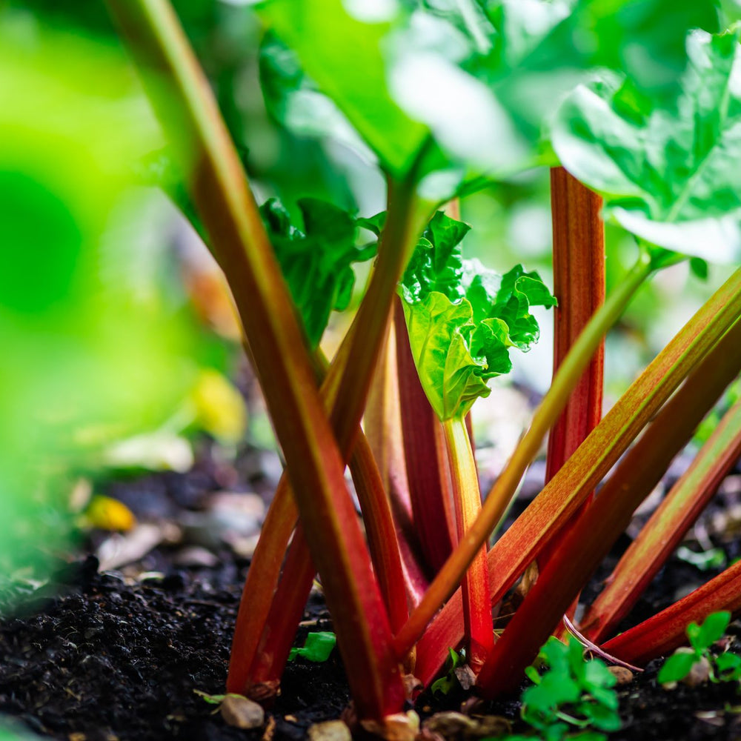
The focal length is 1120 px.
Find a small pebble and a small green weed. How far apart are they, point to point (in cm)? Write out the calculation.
Small pebble: at (241, 712), depth ~ 49.0 cm
Small green weed: at (316, 647), depth ~ 56.7 cm
Offset in the image plane ~ 3.0 cm
Depth offset = 56.7 - 49.0 = 7.7 cm
Total distance = sqrt(offset in the image plane**2 + depth offset**2) = sqrt(3.0**2 + 7.7**2) = 8.3 cm
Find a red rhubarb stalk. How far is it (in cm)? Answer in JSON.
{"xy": [522, 459], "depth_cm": 47.0}
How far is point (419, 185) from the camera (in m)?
0.439
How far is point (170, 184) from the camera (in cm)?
49.6
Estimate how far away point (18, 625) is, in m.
0.560
